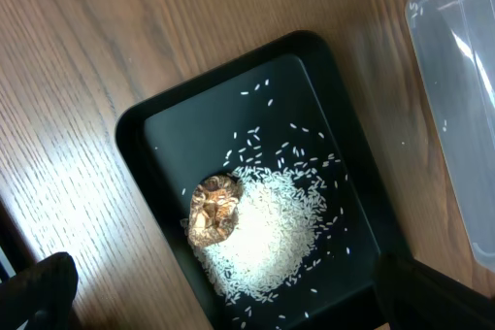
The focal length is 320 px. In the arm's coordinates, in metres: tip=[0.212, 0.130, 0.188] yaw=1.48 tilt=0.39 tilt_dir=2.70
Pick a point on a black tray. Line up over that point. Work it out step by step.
Black tray: pixel (177, 129)
Spot straight below the gripper: (194, 173)
Gap right in the image ~ -0.016 m
Gap up in the image ~ 0.040 m
Image right, in the arm's axes = (cos(yaw), sin(yaw)) = (cos(1.48), sin(1.48)) = (0.091, 0.996)
Image up, in the arm's axes = (-sin(yaw), cos(yaw)) = (-0.996, 0.091)
Move = gap right * image right + gap up * image up = -0.016 * (0.091, 0.996) + 0.040 * (-0.996, 0.091) = (-0.041, -0.012) m
Goal = tip + move = (0.212, 0.130) + (-0.041, -0.012) = (0.171, 0.118) m
Distance to move = sqrt((-0.041)**2 + (-0.012)**2) = 0.043 m
Lined up before the move (within 0.02 m)? 0.043 >= 0.02, so no
